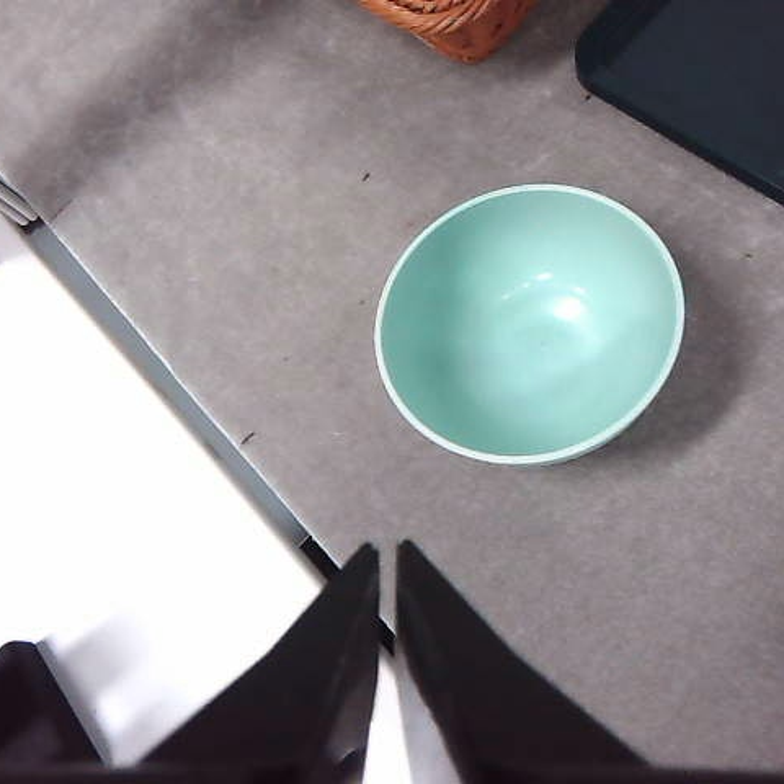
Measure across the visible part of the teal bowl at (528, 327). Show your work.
Physical span ≈ 12.2 cm
Opposite edges: (376, 324), (681, 324)
Apparent span = 681 − 376 = 305 px
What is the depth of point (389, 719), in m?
0.308
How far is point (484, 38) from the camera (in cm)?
38.7
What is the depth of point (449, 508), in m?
0.330
